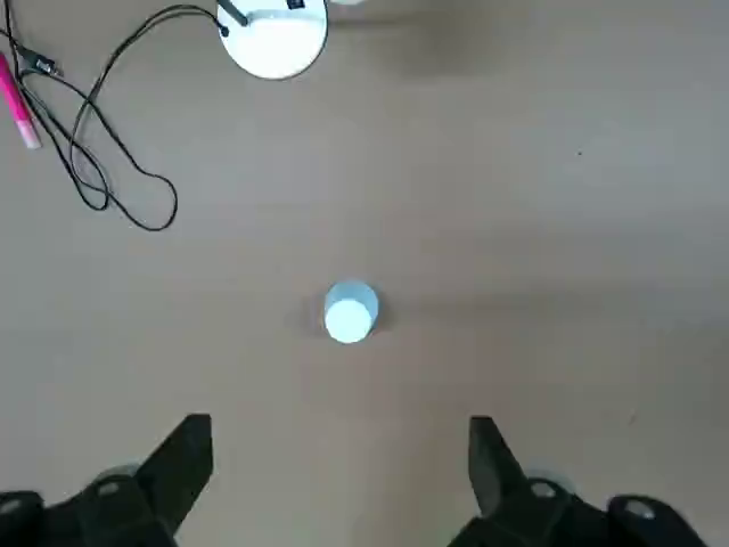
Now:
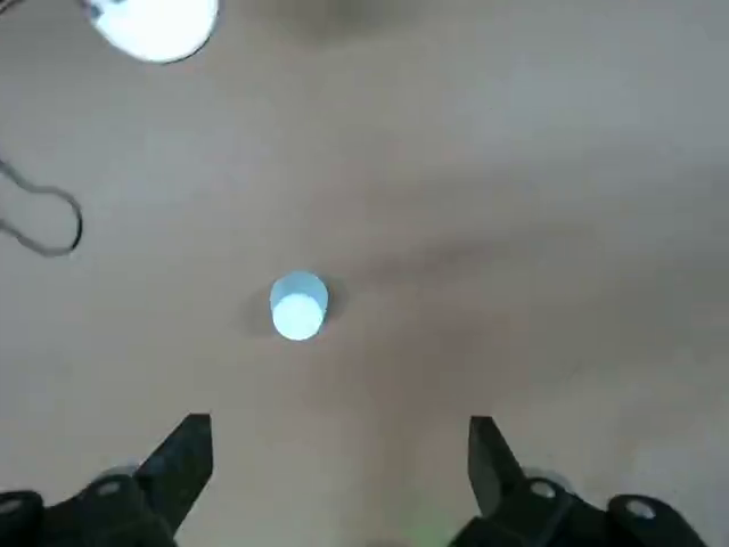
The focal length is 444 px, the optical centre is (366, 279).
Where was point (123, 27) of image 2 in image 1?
[246, 47]
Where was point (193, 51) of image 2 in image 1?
[298, 72]
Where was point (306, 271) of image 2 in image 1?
[362, 281]
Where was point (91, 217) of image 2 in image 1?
[185, 204]
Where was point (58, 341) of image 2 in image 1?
[136, 307]
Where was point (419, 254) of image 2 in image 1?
[472, 284]
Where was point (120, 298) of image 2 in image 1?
[194, 278]
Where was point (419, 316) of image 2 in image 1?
[463, 343]
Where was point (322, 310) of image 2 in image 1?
[372, 318]
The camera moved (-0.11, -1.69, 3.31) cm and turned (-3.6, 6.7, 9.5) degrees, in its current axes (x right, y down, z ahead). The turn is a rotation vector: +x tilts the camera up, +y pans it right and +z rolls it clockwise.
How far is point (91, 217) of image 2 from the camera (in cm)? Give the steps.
Same point in image 1: (185, 204)
Lens distortion: small
Without the rotation = (185, 204) rotated by (3.6, -6.7, -9.5) degrees = (106, 207)
Parallax in x = 106 - 91 = 15 px
Pixels from centre = 106 - 366 = -260 px
Depth = (focal length * move right - pixels from centre * move ahead) / parallax = (444 * (-0.11) - (-260) * 3.31) / 15 = (-48.84 - (-860.6)) / 15 = 811.76 / 15 = 54.1 cm
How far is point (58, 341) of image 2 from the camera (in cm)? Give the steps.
Same point in image 1: (136, 307)
Lens distortion: small
Without the rotation = (136, 307) rotated by (3.6, -6.7, -9.5) degrees = (73, 325)
Parallax in y = 325 - 341 = -16 px
Pixels from centre = 325 - 279 = 46 px
Depth = (focal length * move down - pixels from centre * move ahead) / parallax = (444 * (-1.69) - 46 * 3.31) / (-16) = (-750.36 - 152.26) / (-16) = -902.62 / (-16) = 56.4 cm
